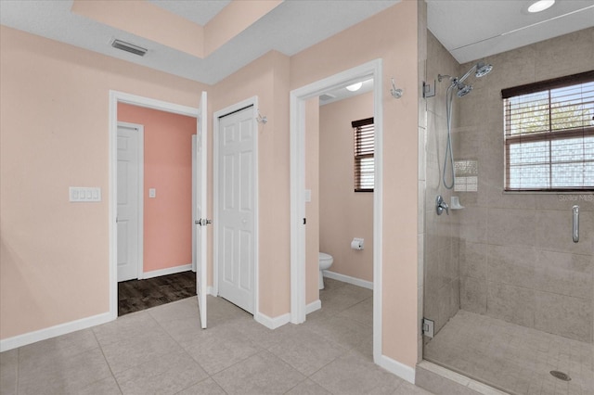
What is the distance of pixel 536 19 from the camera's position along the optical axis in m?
2.01

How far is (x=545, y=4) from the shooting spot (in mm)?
1862

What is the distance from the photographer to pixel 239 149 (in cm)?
305

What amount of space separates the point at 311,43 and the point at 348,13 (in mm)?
481

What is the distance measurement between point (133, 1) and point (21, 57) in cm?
98

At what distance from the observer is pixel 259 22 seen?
222 cm

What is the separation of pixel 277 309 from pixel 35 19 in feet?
9.58

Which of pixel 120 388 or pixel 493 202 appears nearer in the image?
pixel 120 388

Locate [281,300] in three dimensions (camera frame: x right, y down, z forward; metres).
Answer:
(-0.14, 0.93, 2.70)

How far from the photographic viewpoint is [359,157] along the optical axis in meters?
3.86

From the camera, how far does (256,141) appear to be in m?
2.80

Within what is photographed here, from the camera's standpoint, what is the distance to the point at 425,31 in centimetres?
196

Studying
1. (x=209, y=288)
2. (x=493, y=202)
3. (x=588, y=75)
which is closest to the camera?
(x=588, y=75)

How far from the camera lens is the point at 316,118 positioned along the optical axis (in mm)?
3057

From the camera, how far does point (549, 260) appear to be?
2018mm

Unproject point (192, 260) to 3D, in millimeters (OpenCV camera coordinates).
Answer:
(-1560, 936, 4492)

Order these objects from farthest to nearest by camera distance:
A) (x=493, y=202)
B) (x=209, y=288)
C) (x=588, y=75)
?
(x=209, y=288) → (x=493, y=202) → (x=588, y=75)

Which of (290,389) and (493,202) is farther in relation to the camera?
(493,202)

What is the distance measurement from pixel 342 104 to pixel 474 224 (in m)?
2.39

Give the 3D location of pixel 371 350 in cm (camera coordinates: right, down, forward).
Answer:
(55, 114, 223)

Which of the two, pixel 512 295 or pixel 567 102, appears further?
pixel 512 295

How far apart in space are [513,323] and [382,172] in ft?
4.96

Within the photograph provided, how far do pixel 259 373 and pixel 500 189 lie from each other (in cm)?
213
